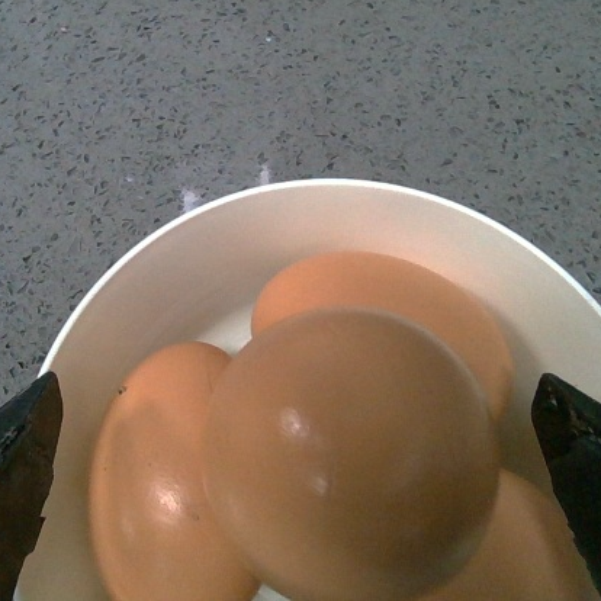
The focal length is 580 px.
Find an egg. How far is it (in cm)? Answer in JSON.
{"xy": [352, 459], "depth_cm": 6.8}
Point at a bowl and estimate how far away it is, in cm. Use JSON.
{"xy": [187, 285], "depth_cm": 12.7}
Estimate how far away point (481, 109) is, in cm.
18.4
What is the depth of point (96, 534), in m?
0.107
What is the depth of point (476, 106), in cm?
18.5
